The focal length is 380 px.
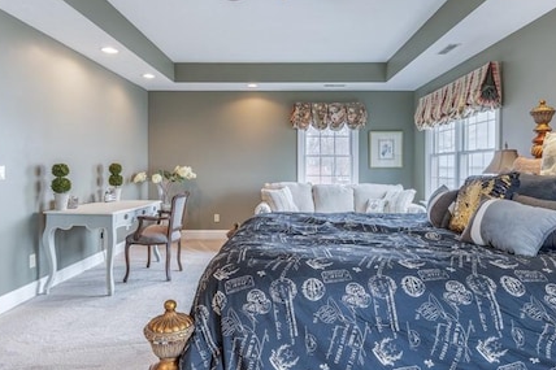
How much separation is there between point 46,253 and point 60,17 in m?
2.14

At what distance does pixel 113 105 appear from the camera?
5.00 meters

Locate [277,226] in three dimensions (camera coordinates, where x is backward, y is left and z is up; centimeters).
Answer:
(-231, 1, -25)

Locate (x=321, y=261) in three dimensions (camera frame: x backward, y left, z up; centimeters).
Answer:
(-146, -16, -29)

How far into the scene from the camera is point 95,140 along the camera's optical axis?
4.49 m

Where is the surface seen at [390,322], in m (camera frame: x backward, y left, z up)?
(-1.32, -0.37, -0.46)

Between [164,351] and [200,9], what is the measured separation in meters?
3.39

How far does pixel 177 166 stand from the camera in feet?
20.2

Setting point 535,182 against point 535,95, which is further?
point 535,95

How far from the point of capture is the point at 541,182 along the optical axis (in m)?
2.07

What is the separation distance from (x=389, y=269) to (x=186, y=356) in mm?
769

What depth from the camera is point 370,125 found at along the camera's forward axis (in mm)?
6463

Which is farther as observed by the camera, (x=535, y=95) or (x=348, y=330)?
(x=535, y=95)

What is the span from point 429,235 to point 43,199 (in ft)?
11.1

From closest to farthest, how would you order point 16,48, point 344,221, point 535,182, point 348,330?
point 348,330, point 535,182, point 344,221, point 16,48

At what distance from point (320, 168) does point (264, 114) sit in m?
1.29

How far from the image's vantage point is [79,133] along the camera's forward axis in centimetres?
413

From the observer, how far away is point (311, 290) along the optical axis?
1333 mm

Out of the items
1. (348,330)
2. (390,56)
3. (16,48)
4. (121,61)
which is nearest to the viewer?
(348,330)

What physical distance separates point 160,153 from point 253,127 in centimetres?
162

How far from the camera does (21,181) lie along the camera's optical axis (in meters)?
3.22

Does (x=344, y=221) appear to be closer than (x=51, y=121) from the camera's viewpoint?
Yes

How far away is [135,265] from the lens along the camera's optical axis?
4.54 metres
